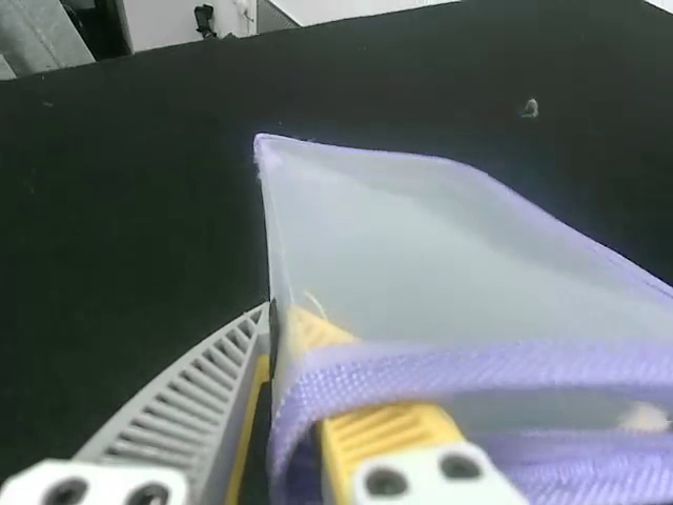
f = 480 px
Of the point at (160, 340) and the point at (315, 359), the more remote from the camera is the point at (160, 340).
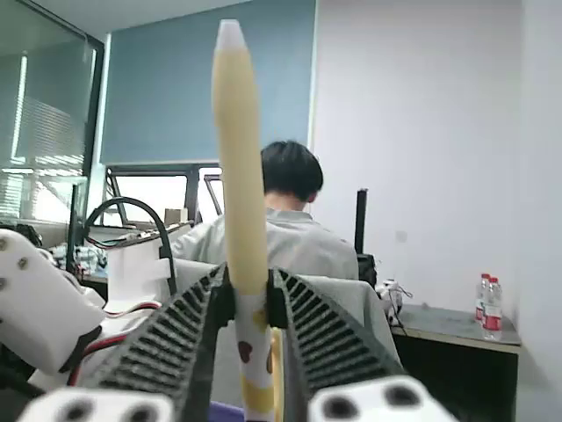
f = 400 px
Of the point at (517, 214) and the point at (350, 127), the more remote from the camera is the point at (350, 127).
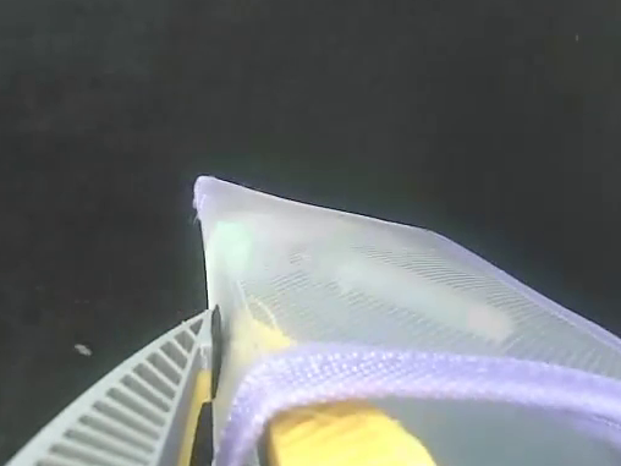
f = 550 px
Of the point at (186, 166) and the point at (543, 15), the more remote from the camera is the point at (543, 15).
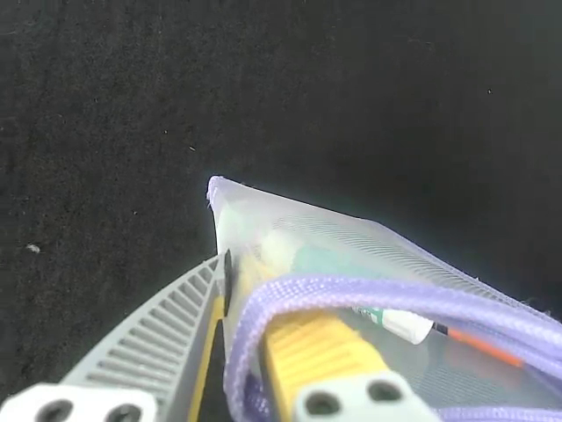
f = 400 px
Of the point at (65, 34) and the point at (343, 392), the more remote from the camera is the point at (65, 34).
